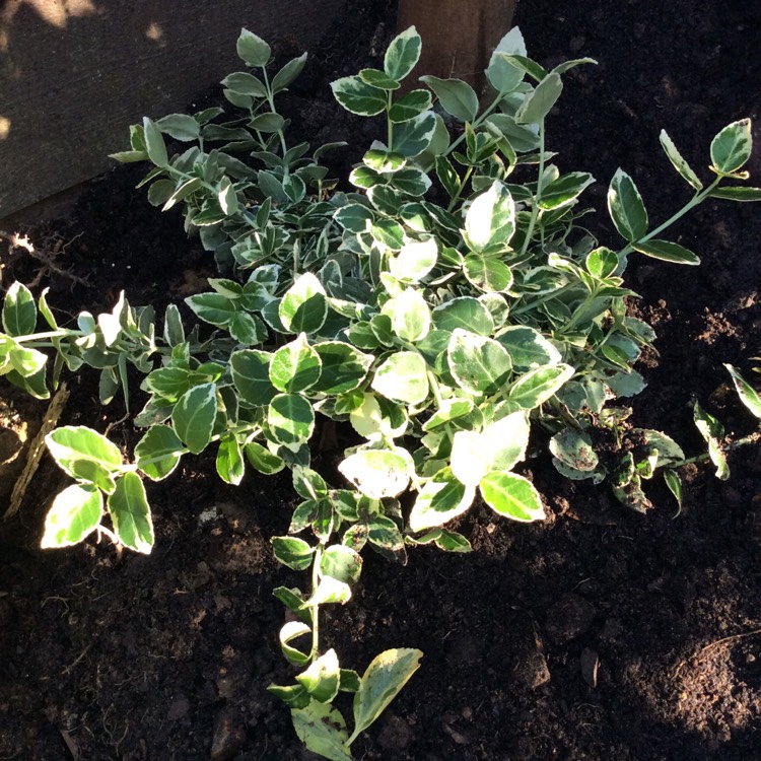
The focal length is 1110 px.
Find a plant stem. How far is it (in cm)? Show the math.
Position in the image: (537, 195)
Endpoints: (524, 256), (543, 120)
Size in pixels = √((543 - 524)² + (256 - 120)²) = 137 px
Physical size ≈ 5.6 cm
Depth = focal length · physical size / size in pixels = 1110 · 5.6 / 137 = 45.4 cm
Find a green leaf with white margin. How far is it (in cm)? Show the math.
Position in the image: (383, 685)
Endpoints: (347, 744), (409, 647)
Size in pixels = √((409 - 347)² + (744 - 647)²) = 115 px
Physical size ≈ 4.6 cm
Depth = focal length · physical size / size in pixels = 1110 · 4.6 / 115 = 44.4 cm
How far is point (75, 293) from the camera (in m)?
0.551
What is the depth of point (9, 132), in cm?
55.2
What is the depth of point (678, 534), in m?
0.490
